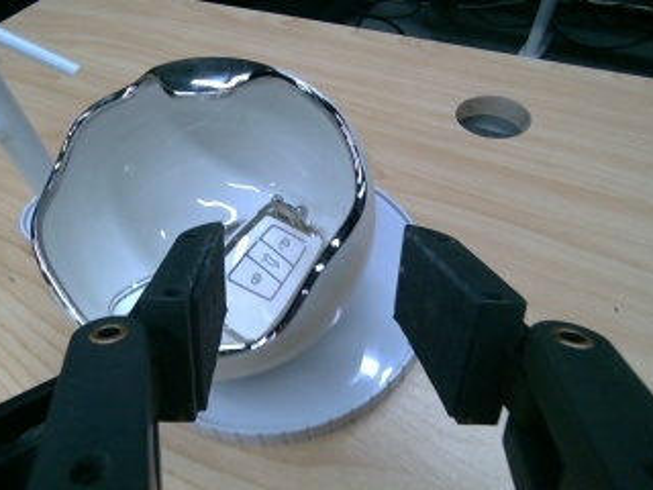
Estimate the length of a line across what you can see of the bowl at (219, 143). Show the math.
Actual span ≈ 13.4 cm
Edges: (62, 148), (361, 271)
Span in the image = √((361 − 62)² + (271 − 148)²) = 323 px
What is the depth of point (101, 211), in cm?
20.9
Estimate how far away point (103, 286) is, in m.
0.19
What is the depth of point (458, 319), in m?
0.08
